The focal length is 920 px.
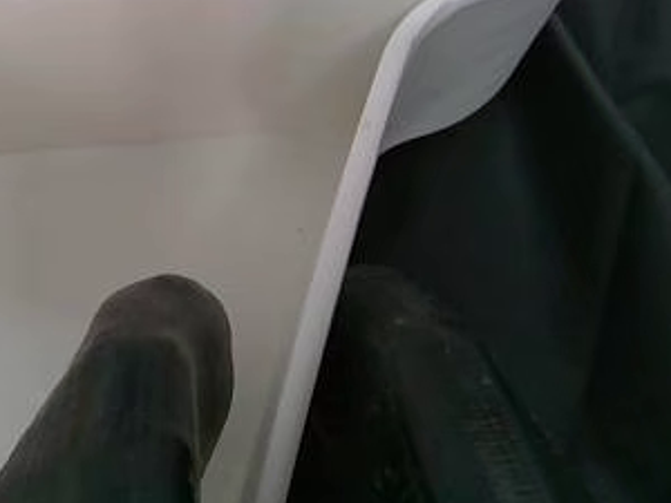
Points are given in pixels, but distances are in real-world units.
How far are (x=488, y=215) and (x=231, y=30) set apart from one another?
6.1cm

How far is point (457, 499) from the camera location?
6.4cm

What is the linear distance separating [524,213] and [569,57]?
0.131 ft

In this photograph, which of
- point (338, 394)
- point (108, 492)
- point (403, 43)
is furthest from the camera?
point (403, 43)

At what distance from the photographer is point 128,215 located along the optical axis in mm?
141

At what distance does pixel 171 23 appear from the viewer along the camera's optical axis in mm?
125

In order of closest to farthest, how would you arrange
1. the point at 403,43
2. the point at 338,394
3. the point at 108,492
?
1. the point at 108,492
2. the point at 338,394
3. the point at 403,43

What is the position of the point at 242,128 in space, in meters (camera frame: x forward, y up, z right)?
(0.146, 0.020, -0.015)

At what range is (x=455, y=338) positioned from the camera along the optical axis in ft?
0.257

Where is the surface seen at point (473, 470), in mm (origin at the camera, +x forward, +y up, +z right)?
(66, -15, 9)

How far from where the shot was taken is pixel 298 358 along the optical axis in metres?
0.082

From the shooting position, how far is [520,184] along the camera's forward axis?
0.555 feet

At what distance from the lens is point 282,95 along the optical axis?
139 millimetres

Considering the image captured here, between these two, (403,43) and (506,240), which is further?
(506,240)

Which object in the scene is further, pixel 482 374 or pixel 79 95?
pixel 79 95

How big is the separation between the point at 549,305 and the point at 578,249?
0.013 metres

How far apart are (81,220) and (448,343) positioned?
81 mm

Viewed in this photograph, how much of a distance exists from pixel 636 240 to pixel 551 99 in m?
0.032

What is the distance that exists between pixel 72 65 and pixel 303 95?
0.035 metres

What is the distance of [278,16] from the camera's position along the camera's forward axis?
12.4cm

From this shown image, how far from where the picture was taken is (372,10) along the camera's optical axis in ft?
0.403

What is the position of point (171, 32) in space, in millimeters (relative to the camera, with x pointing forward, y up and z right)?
(127, 31, -23)
